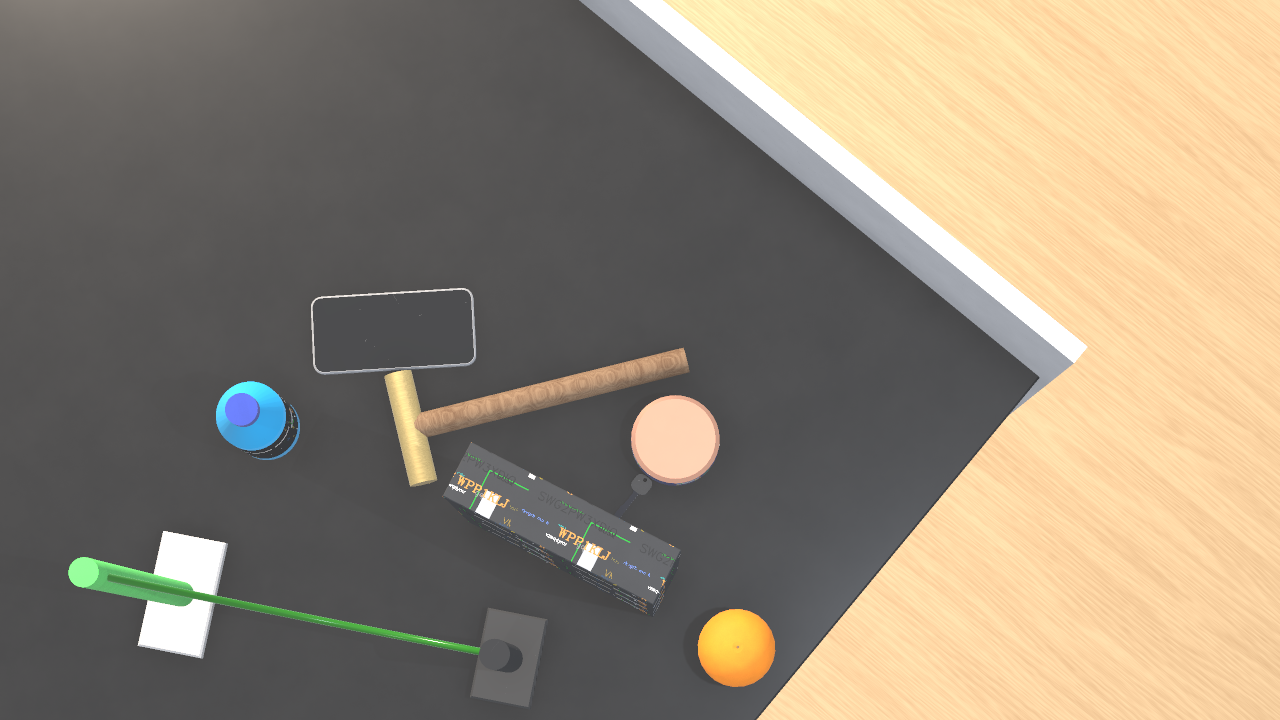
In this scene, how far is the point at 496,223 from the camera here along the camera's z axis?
235.6cm

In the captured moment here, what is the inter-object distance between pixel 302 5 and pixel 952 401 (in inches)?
29.75

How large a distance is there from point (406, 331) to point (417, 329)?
0.011m

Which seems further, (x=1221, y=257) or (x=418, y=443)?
(x=1221, y=257)

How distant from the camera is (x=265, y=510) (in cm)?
231.7

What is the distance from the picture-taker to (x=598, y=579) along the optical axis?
2066 millimetres

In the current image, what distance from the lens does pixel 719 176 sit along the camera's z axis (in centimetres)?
236.2

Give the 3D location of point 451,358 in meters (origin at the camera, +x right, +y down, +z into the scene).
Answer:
(-0.184, -0.001, 2.329)

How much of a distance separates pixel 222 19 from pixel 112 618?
23.70 inches

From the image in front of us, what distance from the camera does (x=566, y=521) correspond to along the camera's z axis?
2.011 m

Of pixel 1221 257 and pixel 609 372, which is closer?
pixel 609 372

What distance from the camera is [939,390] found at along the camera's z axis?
2331 millimetres

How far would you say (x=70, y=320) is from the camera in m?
2.345

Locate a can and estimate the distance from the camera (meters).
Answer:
(675,440), 2.290 meters

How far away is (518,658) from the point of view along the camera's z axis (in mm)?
2209

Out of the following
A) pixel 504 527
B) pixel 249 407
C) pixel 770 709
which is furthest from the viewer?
pixel 770 709

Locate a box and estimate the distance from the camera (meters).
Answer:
[562,529], 2.010 meters

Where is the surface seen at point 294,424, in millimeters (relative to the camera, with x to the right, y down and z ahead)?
(-331, 62, 2292)

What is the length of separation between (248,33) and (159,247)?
232mm
